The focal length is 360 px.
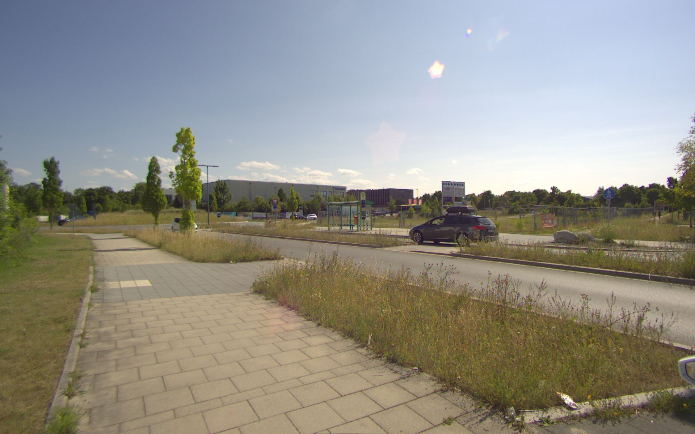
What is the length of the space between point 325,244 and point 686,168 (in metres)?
19.6

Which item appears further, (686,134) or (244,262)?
(686,134)

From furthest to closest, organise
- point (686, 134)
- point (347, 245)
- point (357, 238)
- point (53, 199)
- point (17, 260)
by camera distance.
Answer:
point (53, 199), point (686, 134), point (357, 238), point (347, 245), point (17, 260)

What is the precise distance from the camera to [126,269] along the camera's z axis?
31.6 ft

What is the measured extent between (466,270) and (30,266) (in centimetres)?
1164

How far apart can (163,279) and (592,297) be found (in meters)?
9.02

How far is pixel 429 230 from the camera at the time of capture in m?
17.7

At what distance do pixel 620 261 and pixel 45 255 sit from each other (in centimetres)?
1768

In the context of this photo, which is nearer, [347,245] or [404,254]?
[404,254]

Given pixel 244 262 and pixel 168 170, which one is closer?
pixel 244 262

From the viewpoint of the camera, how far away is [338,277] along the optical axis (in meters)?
7.62

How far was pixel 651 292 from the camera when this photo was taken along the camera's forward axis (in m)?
6.75

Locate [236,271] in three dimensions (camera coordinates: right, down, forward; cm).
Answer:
(-315, 138, 984)

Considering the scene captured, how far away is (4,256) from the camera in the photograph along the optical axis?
1086 cm

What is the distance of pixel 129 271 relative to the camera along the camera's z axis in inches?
369

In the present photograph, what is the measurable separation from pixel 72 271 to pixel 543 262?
12.3m

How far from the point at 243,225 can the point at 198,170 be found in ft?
41.8

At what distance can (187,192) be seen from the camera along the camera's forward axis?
18.6 meters

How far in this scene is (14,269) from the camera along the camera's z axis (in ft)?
29.4

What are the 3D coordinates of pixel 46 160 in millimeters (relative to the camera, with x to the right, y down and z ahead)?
(-32122, -6053, 37673)

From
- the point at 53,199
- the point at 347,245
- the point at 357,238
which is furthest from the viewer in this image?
the point at 53,199

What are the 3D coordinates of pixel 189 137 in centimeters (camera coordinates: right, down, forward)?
(-847, -417, 1874)

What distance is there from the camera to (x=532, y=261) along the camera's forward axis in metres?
10.3
